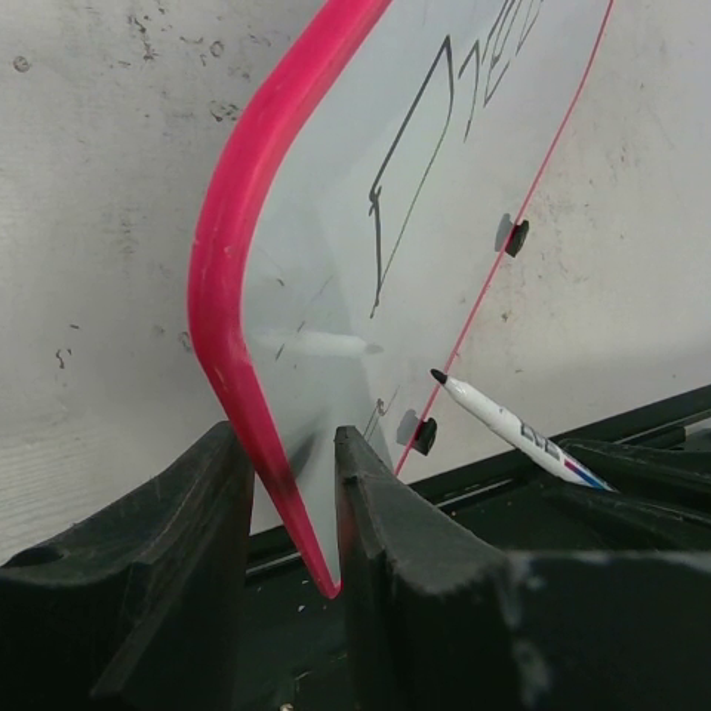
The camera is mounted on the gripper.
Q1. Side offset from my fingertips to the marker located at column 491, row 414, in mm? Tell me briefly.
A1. Something like 73 mm to the right.

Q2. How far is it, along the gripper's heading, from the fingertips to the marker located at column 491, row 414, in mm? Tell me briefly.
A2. 58 mm in the pointing direction.

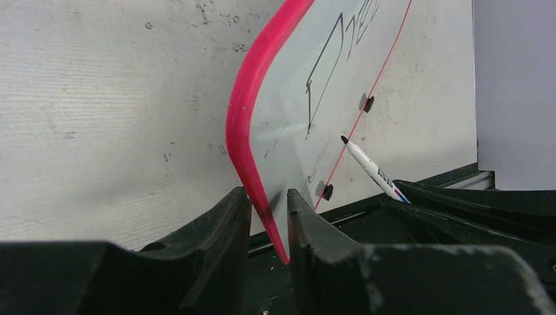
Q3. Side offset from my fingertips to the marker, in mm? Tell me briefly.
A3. Something like 96 mm to the right.

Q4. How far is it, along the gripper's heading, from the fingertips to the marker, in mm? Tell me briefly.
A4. 52 mm in the pointing direction.

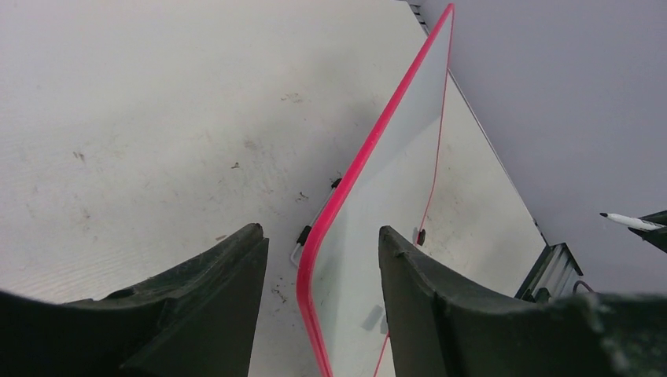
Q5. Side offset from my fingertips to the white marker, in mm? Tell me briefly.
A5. Something like 296 mm to the right.

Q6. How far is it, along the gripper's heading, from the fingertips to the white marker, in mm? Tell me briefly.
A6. 105 mm in the pointing direction.

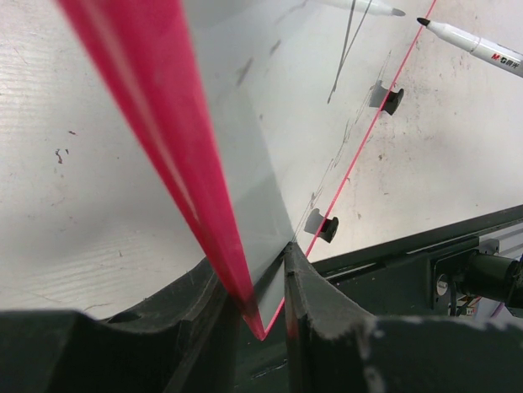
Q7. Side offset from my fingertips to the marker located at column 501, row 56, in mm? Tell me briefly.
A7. Something like 131 mm to the right.

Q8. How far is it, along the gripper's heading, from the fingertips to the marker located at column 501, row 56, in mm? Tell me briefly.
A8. 112 mm in the pointing direction.

